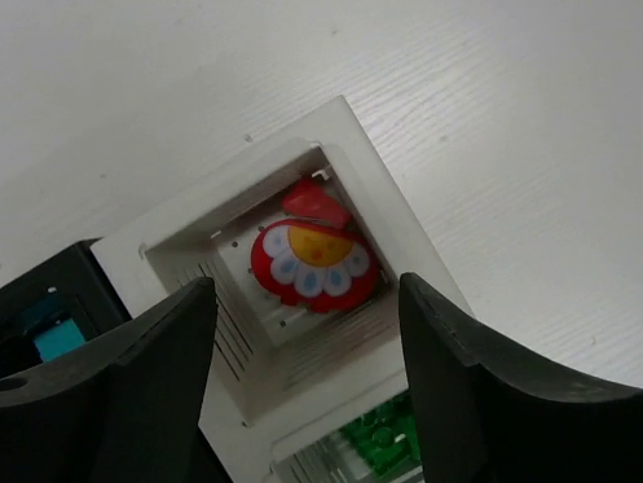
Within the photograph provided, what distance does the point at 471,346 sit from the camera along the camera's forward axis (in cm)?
9.1

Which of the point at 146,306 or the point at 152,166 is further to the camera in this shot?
the point at 152,166

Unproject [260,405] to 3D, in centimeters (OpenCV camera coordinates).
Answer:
(-2.3, 6.2, 19.6)

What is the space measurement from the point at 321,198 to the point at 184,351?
0.163 m

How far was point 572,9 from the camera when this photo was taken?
301 millimetres

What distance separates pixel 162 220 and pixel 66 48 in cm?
19.6

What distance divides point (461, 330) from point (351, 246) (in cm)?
15.7

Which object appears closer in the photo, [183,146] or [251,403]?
[251,403]

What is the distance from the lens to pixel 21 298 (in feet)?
0.614

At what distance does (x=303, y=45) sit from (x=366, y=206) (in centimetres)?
16.6

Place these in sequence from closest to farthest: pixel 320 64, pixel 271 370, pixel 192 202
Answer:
pixel 192 202 < pixel 271 370 < pixel 320 64

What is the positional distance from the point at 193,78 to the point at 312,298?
6.16 inches

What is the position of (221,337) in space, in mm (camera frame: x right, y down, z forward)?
(-41, 39, 213)

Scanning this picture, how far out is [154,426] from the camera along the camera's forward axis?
97 millimetres

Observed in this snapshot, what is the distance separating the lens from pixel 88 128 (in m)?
0.312

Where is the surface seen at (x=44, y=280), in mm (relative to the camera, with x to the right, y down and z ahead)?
(-101, 14, 187)

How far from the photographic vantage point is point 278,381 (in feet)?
0.708

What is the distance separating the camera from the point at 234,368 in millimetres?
208

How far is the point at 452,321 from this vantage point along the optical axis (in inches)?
4.11

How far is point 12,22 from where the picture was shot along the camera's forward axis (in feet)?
1.015

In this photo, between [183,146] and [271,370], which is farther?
[183,146]

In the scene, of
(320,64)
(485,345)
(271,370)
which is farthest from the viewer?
(320,64)
